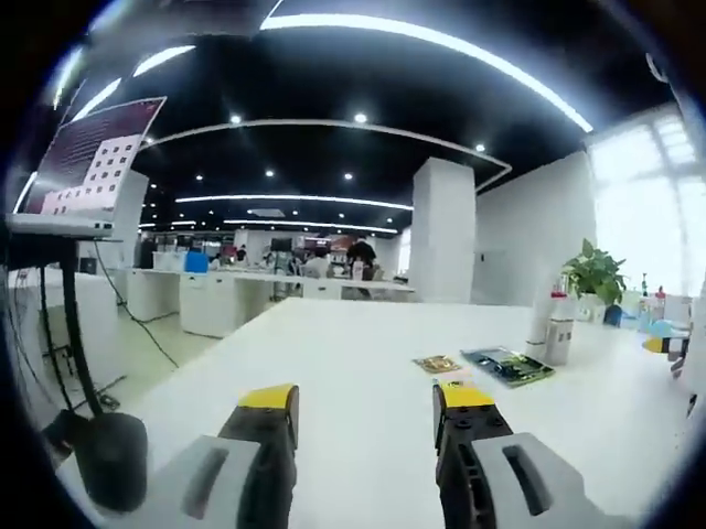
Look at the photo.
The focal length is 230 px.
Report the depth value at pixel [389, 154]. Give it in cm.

Estimated at 293.4 centimetres.

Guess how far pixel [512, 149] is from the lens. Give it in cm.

Pixel [512, 149] sits about 208.8 centimetres away.

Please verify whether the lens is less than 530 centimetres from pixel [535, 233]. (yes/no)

yes

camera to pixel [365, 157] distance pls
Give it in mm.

Depth: 3063 millimetres.

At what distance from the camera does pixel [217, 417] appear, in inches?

5.8 inches.

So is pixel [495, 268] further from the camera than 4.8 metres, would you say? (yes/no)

no

